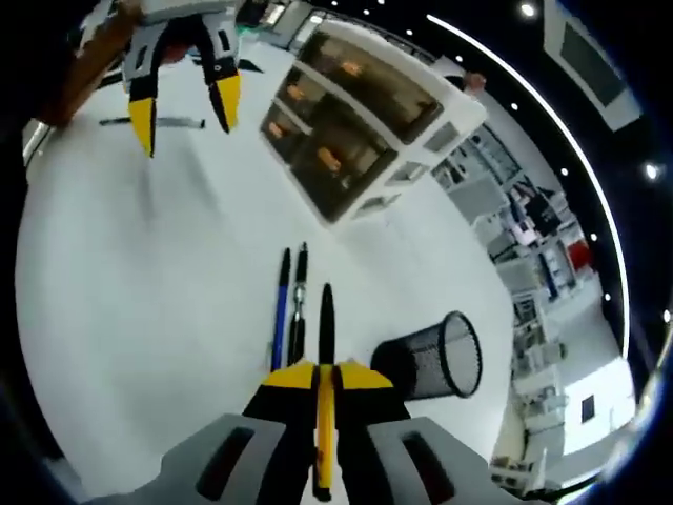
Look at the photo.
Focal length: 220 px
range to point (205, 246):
19 cm
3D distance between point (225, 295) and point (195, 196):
12 cm
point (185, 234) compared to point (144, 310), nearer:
Point (144, 310)
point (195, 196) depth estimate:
21 cm
